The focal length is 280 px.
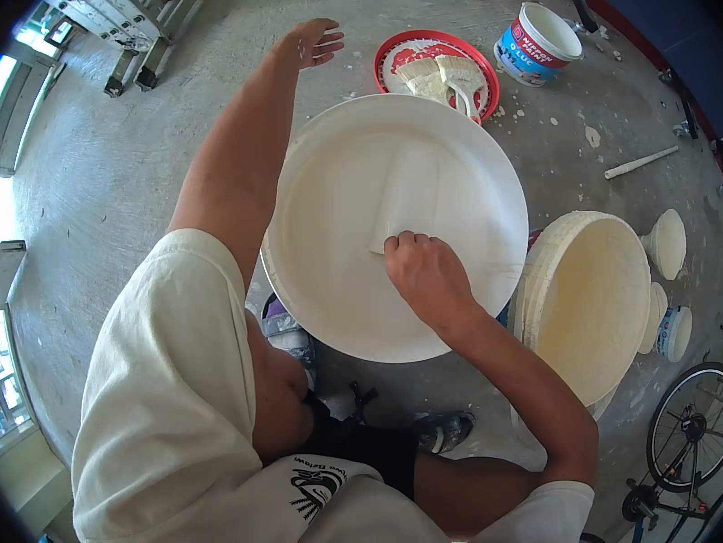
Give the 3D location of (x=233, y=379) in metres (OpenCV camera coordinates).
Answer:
(-0.069, 0.058, 0.130)

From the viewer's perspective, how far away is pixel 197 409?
9.8 centimetres

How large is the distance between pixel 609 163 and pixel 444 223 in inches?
29.06

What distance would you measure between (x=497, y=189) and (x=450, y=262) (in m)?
0.129

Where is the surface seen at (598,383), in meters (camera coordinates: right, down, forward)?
(0.424, 0.200, 0.331)

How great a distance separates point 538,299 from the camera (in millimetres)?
278

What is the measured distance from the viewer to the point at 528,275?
0.302 metres

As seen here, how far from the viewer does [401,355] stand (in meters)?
0.287

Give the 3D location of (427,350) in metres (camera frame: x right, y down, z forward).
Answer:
(0.073, 0.087, 0.294)

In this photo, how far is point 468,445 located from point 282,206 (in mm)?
746

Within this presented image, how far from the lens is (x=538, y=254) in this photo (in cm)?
30.1

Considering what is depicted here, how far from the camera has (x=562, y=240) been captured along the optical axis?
276mm

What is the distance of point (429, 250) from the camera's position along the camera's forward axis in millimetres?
267

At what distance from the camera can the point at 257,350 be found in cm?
19.4

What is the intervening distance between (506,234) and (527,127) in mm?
462

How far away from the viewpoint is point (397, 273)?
0.270m
